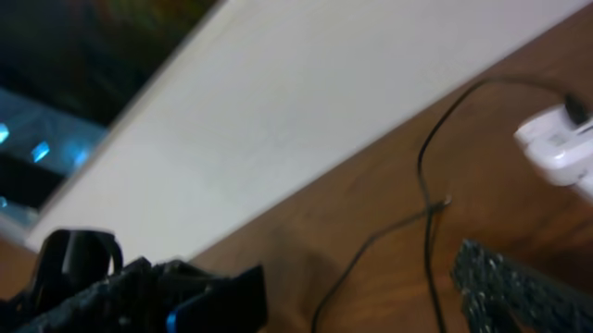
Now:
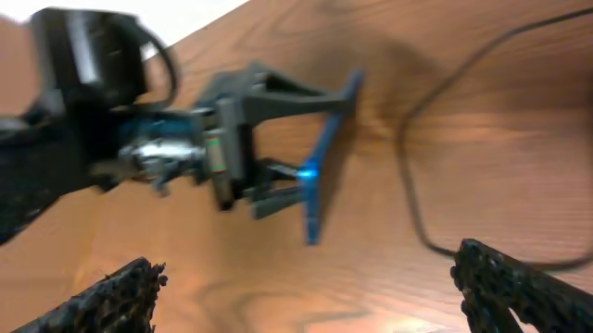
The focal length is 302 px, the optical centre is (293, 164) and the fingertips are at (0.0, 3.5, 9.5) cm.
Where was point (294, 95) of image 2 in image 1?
[193, 276]
